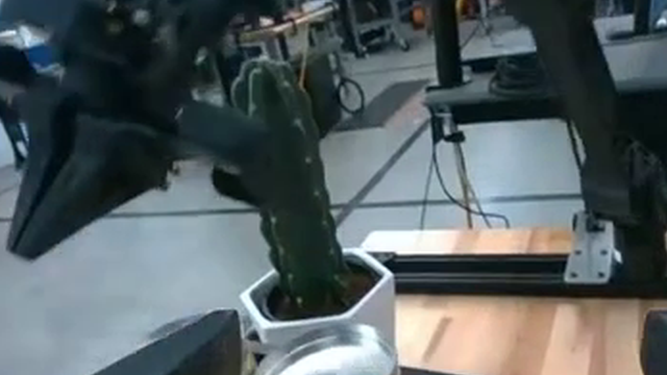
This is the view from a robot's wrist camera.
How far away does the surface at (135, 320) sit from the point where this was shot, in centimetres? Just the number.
283.8
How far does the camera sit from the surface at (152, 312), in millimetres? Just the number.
2860
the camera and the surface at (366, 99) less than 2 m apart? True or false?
false
